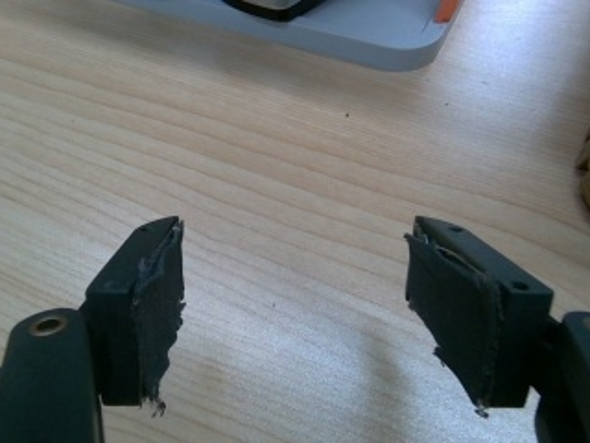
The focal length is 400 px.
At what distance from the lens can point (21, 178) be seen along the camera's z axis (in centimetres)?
16.3

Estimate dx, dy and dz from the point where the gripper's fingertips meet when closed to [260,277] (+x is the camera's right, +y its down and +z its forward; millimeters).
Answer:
(-11, 13, 26)

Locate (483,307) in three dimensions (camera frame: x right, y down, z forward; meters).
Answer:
(0.033, 0.015, 0.072)

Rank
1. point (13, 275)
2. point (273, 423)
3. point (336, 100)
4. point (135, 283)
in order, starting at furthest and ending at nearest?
point (336, 100) → point (13, 275) → point (273, 423) → point (135, 283)

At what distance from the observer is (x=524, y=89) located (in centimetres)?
19.4

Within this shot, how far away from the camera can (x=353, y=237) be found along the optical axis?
148 millimetres

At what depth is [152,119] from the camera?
184mm

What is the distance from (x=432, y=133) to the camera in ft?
0.585

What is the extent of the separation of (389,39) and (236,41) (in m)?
0.081

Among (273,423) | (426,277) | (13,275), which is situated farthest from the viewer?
(13,275)

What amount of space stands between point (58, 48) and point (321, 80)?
15.2cm

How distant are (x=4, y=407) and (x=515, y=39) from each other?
10.05 inches

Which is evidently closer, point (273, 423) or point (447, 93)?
point (273, 423)

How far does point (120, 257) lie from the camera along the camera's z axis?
0.073 metres

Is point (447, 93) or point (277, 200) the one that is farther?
point (447, 93)

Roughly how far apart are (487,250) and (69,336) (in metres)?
0.076

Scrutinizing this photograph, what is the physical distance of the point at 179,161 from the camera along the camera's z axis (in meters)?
0.169

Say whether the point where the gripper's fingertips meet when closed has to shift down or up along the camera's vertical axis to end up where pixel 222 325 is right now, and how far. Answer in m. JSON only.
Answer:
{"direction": "down", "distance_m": 0.028}

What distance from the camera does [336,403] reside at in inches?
4.60

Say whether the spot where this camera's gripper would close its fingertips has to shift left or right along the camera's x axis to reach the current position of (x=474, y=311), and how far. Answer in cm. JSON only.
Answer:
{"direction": "right", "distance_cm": 3.3}

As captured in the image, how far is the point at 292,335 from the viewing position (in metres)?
0.128

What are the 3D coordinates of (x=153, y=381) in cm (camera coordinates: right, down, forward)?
(-2.6, 2.9, 7.1)

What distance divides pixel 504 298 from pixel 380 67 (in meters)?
0.160

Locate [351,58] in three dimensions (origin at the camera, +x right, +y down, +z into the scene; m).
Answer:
(0.028, -0.082, 0.204)

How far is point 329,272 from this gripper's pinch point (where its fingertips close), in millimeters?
32

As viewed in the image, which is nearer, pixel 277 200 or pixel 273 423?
pixel 273 423

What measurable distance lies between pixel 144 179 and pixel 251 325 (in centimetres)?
7.8
